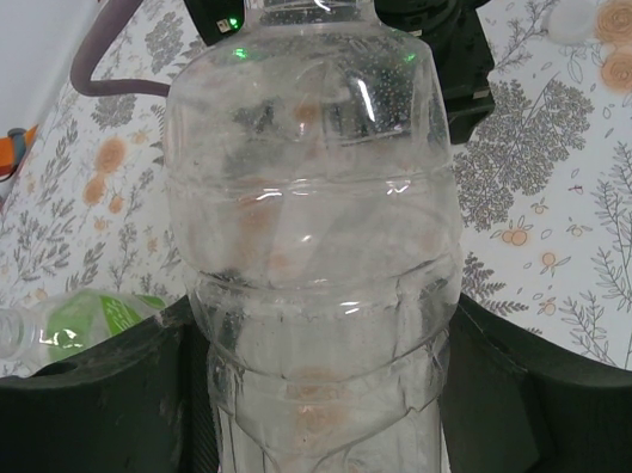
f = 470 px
Measured from the fingertips, the bottle @ <314, 209> is 0.080 m away.
To be in line with the white cap @ <569, 24>, the fingertips should slide 0.180 m right.
The white cap @ <569, 24> sits 0.355 m from the camera.
